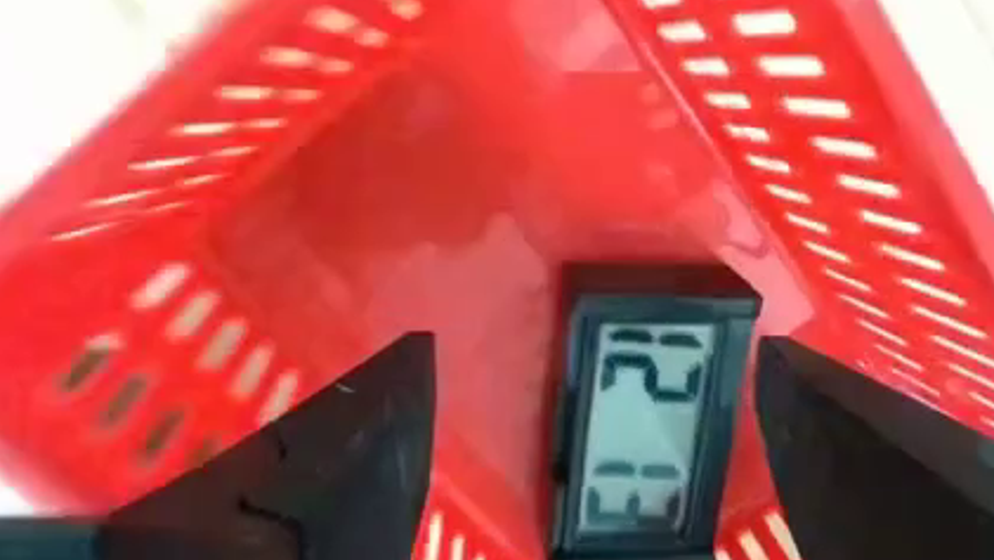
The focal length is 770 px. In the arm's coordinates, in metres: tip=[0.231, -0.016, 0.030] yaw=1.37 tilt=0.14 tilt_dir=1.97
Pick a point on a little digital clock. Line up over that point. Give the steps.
Little digital clock: at (648, 426)
Where the gripper would land: (562, 286)
Offset right in the image ≈ 0.017 m
Offset up in the image ≈ -0.027 m
Image right, in the arm's axes = (cos(yaw), sin(yaw)) = (cos(1.37), sin(1.37)) = (0.199, 0.980)
Image up, in the arm's axes = (-sin(yaw), cos(yaw)) = (-0.980, 0.199)
Move = offset right × image right + offset up × image up = 0.017 × (0.199, 0.980) + (-0.027) × (-0.980, 0.199) = (0.030, 0.011) m
Goal = tip + move = (0.231, -0.016) + (0.030, 0.011) = (0.261, -0.005) m
Length of the move = √(0.030² + 0.011²) = 0.032 m
Already lined up (within 0.02 m)? 0.032 ≥ 0.02, so no
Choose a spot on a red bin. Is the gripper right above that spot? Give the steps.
Red bin: at (475, 232)
Where the gripper would land: (562, 286)
Offset right in the image ≈ -0.015 m
Offset up in the image ≈ 0.007 m
Image right, in the arm's axes = (cos(yaw), sin(yaw)) = (cos(1.37), sin(1.37)) = (0.199, 0.980)
Image up, in the arm's axes = (-sin(yaw), cos(yaw)) = (-0.980, 0.199)
Move = offset right × image right + offset up × image up = -0.015 × (0.199, 0.980) + 0.007 × (-0.980, 0.199) = (-0.010, -0.013) m
Goal = tip + move = (0.231, -0.016) + (-0.010, -0.013) = (0.221, -0.029) m
Length of the move = √((-0.010)² + (-0.013)²) = 0.016 m
Lined up (within 0.02 m)? 0.016 < 0.02, so yes
